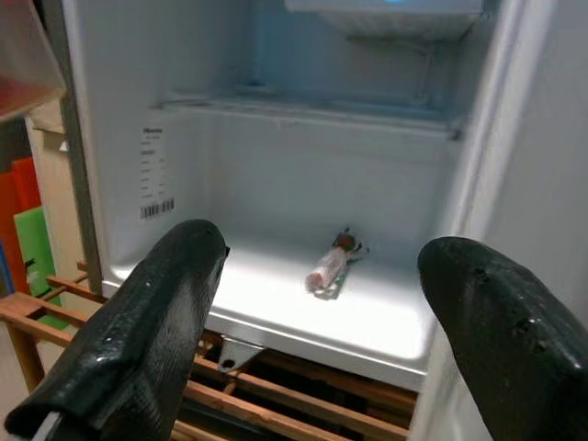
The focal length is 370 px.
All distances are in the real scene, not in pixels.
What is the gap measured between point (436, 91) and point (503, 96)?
433 millimetres

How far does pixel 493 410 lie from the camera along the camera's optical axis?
0.236 ft

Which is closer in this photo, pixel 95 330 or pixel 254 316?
pixel 95 330

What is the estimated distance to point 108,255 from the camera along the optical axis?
423mm

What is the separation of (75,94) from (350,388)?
0.39m

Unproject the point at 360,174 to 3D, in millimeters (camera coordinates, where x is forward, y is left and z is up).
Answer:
(470, -84, 53)

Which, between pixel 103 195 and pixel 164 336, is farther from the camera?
pixel 103 195

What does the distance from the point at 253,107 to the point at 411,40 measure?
10.44 inches

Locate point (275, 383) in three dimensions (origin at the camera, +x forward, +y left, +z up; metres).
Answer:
(0.370, 0.019, -0.167)

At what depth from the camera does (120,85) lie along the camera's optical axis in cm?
39.1

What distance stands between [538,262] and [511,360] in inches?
4.30

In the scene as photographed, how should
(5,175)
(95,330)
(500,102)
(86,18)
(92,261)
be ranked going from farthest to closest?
1. (5,175)
2. (92,261)
3. (86,18)
4. (500,102)
5. (95,330)

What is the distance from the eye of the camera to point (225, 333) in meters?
0.38

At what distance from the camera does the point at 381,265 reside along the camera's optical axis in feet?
1.55

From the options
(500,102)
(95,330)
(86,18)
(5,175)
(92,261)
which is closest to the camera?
(95,330)

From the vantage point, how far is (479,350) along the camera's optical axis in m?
0.08

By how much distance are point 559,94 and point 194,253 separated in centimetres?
13.8

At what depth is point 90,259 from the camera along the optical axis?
16.80 inches

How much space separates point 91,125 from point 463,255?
0.39 metres

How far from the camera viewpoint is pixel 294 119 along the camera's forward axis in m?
0.41

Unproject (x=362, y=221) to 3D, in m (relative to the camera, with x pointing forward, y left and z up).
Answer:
(0.489, -0.090, -0.008)

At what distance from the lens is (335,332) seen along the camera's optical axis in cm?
35.9

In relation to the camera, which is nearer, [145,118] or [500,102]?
[500,102]
